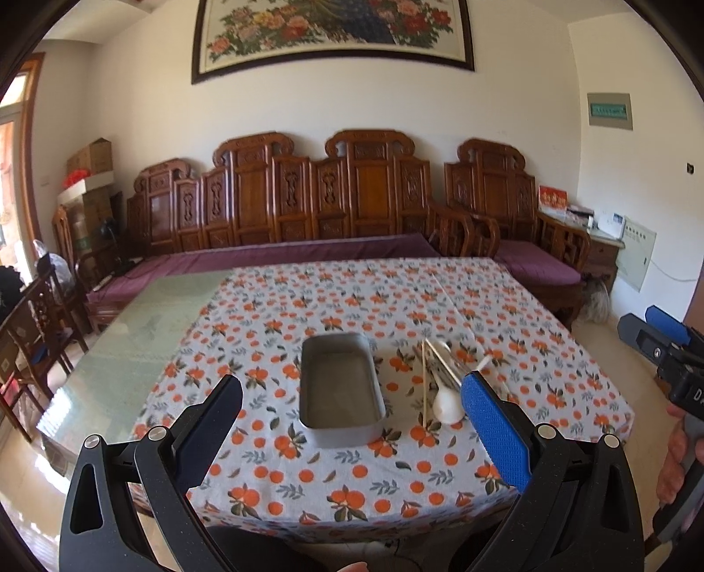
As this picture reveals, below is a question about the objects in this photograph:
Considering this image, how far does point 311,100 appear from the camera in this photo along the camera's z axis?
1.270 metres

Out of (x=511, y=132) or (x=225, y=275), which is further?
(x=511, y=132)

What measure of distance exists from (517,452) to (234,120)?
6.059 ft

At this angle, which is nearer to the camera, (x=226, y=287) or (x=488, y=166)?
(x=226, y=287)

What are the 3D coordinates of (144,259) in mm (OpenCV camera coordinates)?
(-1427, -276, 1450)

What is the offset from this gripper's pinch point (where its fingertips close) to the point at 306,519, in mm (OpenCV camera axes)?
(-56, 243, 124)

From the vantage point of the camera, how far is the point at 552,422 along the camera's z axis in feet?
1.119

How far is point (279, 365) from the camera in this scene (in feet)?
1.667

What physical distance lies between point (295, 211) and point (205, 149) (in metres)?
0.763

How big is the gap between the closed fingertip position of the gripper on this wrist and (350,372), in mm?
373

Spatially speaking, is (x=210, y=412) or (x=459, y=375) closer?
(x=210, y=412)

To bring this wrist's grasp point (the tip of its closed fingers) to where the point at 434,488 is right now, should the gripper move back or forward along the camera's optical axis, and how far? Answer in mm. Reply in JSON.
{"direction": "forward", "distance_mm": 156}

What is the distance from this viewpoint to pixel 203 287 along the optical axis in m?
0.812

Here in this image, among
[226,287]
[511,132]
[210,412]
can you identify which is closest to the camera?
[210,412]

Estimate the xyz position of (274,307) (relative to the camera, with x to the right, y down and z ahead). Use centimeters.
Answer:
(-20.3, 2.2, 69.4)

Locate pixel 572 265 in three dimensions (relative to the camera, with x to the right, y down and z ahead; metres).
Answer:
(1.273, -0.193, 1.171)

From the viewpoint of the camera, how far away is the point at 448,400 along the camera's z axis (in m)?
0.391

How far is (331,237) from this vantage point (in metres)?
1.543

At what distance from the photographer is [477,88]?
120.7 cm

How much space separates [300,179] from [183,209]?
81.2cm

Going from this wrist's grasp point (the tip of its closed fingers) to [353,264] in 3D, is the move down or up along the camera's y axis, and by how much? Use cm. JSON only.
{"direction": "up", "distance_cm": 15.5}

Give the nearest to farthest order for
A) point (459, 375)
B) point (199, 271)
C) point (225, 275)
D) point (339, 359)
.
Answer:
point (459, 375)
point (339, 359)
point (225, 275)
point (199, 271)

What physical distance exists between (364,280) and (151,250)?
1635 millimetres

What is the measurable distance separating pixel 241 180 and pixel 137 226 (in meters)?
0.904

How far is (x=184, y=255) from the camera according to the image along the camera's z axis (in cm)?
144.1

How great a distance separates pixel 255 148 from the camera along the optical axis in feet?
4.443

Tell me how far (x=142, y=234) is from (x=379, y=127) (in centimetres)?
175.7
